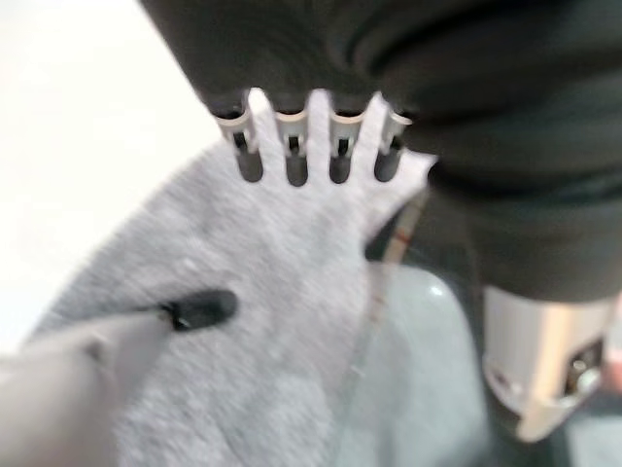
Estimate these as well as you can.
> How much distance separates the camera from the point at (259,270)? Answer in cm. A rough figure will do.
62 centimetres
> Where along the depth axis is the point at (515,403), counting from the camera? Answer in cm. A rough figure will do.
7 centimetres
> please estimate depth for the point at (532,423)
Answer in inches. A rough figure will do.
3 inches
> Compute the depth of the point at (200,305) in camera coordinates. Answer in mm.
574 millimetres
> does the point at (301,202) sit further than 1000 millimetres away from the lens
nope
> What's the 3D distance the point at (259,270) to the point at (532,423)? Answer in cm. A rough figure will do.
57 centimetres
